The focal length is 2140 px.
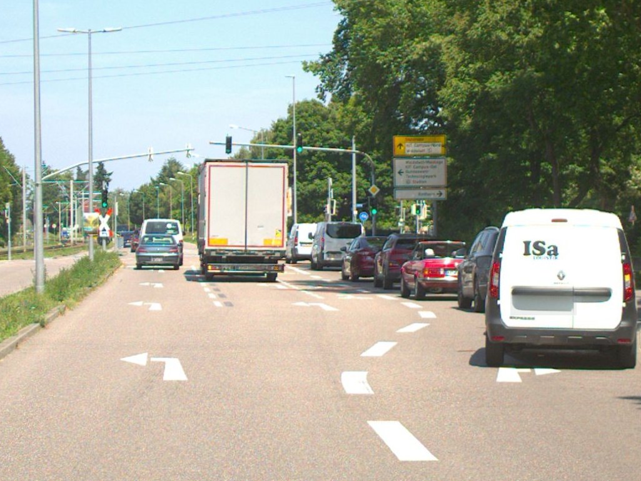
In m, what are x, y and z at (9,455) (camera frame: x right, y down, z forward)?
(-2.13, 1.46, 14.58)

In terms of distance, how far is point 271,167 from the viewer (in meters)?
65.3

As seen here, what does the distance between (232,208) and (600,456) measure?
50282 mm

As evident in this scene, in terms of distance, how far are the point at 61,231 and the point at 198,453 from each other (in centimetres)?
3159

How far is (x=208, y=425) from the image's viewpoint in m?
17.2

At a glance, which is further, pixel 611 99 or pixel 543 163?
pixel 543 163

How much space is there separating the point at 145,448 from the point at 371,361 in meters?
10.6

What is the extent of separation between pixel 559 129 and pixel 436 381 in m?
48.6

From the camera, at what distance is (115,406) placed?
1888cm

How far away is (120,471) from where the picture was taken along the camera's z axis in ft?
44.8

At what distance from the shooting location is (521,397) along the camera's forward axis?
20560 millimetres

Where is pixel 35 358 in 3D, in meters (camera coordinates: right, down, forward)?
(-3.43, 1.41, 25.69)

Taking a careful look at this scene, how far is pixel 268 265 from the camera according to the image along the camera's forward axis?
6573 centimetres

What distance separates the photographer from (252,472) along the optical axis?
13.8 metres

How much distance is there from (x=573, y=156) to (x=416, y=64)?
1023cm

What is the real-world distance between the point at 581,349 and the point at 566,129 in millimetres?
46283

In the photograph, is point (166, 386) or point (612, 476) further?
point (166, 386)

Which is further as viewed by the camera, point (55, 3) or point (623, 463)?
point (55, 3)

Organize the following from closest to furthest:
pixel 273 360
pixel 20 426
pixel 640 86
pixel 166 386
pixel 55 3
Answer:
pixel 20 426 → pixel 166 386 → pixel 273 360 → pixel 55 3 → pixel 640 86

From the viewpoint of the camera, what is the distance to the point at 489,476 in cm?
1382

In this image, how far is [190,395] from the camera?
65.5ft

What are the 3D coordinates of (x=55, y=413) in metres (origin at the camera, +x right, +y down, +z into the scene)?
(-2.25, 1.46, 18.11)

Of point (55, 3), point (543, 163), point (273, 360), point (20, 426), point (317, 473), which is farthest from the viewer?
point (543, 163)
